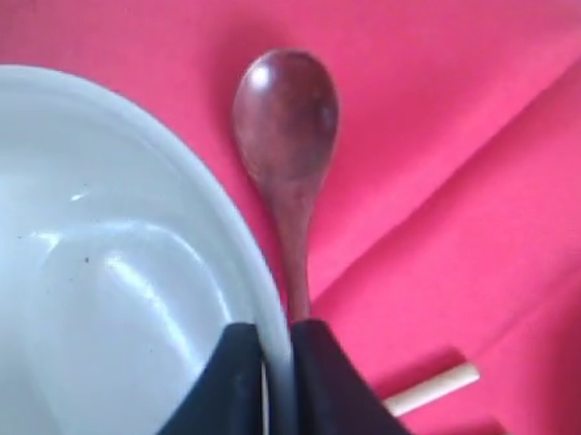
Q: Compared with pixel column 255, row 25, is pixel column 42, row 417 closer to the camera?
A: Yes.
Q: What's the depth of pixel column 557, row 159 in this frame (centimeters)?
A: 25.2
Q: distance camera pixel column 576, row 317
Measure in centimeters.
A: 24.7
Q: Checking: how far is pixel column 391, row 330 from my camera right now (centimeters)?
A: 24.8
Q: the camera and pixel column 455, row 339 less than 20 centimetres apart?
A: No.
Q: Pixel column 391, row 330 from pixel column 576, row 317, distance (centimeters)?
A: 6.8
